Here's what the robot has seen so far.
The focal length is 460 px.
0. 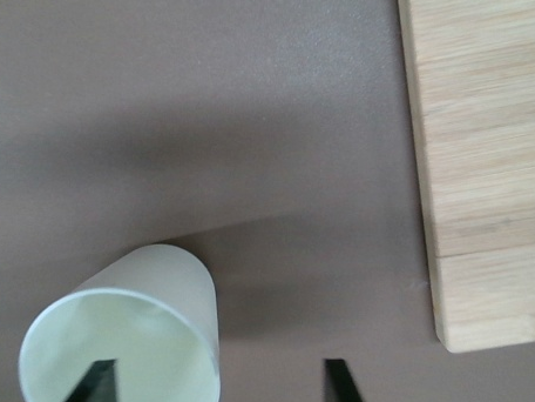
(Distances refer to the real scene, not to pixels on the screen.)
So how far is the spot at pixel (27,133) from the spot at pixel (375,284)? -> Approx. 19.7 centimetres
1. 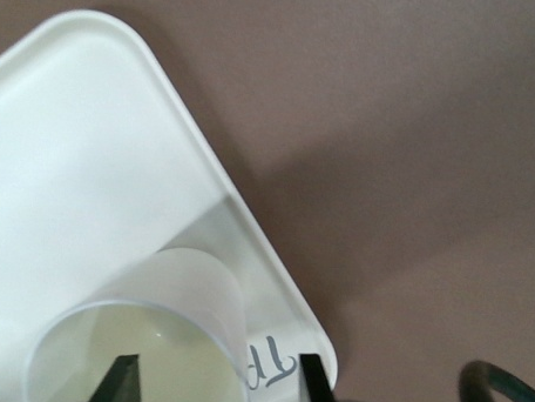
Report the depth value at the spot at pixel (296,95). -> Approx. 20.7 centimetres
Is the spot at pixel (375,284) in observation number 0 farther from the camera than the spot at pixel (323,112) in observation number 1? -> Yes
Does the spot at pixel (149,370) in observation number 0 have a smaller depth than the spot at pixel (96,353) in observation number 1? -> No
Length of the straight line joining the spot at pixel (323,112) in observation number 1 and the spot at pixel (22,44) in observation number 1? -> Approx. 13.7 centimetres
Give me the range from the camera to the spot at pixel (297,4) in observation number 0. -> Approx. 21.4 centimetres
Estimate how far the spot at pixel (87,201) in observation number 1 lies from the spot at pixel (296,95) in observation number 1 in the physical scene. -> Approx. 11.2 centimetres
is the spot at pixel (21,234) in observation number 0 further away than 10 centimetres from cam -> Yes
